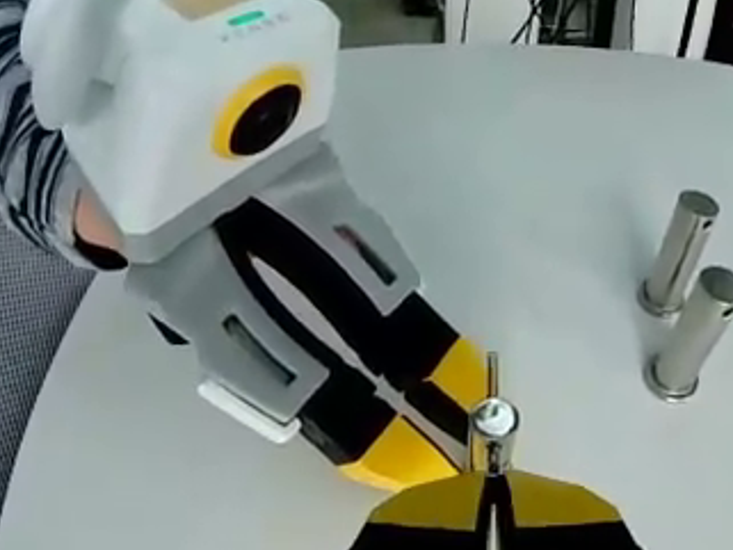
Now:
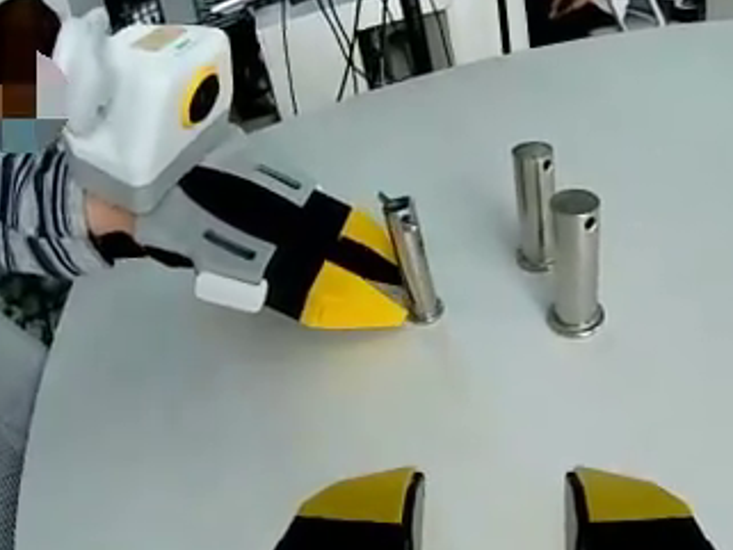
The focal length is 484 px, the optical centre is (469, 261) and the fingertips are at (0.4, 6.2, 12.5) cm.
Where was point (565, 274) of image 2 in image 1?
[682, 339]
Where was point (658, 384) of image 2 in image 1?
[714, 477]
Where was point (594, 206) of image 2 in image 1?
out of view
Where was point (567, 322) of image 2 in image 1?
[661, 382]
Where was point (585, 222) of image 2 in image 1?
[725, 310]
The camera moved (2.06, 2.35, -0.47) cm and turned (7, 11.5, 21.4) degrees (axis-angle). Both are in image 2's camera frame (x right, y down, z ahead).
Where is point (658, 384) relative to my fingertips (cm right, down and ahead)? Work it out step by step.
Match in image 1: (714, 477)
Lens distortion: too large to triangulate
Depth: about 18.4 cm
Right of the camera: about 7.8 cm
Down from the camera: about 5.1 cm
Offset = (right, down, depth) - fingertips = (7.8, 5.1, 18.4) - (0.4, 6.2, 12.5) = (7.4, -1.1, 5.9) cm
Between the fingers? no
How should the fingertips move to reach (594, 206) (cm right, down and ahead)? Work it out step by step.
Match in image 1: out of view, so can't triangulate
Depth: about 17.8 cm
Right of the camera = (x - centre x) * depth / focal length = (594 - 469) * 17.8 / 484 = 4.6 cm
Down from the camera = (y - centre y) * depth / focal length = (206 - 261) * 17.8 / 484 = -2.0 cm
Offset = (right, down, depth) - fingertips = (4.6, -2.0, 17.8) - (0.4, 6.2, 12.5) = (4.2, -8.2, 5.3) cm
Between the fingers? no
